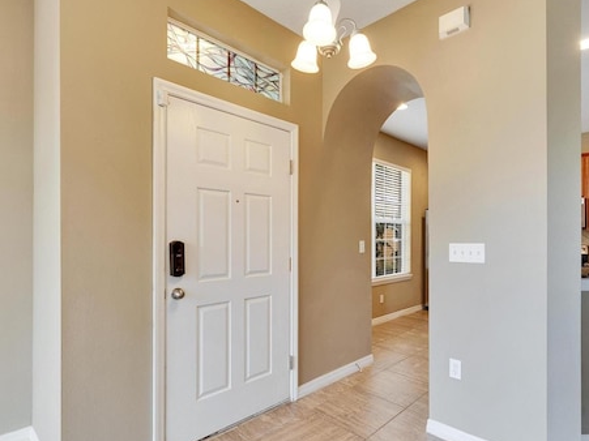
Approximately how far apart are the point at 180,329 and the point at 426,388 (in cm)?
201

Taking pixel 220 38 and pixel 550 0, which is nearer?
pixel 550 0

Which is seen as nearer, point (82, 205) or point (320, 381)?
point (82, 205)

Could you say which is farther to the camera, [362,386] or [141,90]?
[362,386]

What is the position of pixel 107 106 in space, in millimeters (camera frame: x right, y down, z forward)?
(-934, -576, 1814)

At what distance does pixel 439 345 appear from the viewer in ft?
6.71

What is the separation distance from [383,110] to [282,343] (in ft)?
7.23

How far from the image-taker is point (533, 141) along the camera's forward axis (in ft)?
5.49

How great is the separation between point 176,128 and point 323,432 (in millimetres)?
2088

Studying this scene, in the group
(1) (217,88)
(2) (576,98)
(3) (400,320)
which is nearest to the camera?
(2) (576,98)

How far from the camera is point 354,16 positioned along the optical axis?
2.47 metres

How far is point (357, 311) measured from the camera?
3.10 metres

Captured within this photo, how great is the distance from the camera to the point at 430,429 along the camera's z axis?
202cm

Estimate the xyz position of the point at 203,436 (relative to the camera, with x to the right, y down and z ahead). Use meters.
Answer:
(-0.55, 1.33, 2.07)

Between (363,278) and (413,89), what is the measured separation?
5.69 ft

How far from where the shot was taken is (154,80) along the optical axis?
196 cm

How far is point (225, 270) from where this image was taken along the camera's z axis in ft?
7.25

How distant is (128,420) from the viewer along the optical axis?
5.91 ft

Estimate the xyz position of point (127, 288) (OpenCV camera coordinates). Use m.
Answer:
(-0.86, 0.36, 1.83)

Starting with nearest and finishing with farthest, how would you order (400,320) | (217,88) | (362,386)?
(217,88)
(362,386)
(400,320)

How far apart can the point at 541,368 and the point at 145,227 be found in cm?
223

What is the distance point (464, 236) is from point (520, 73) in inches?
37.0

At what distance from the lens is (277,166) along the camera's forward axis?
98.0 inches
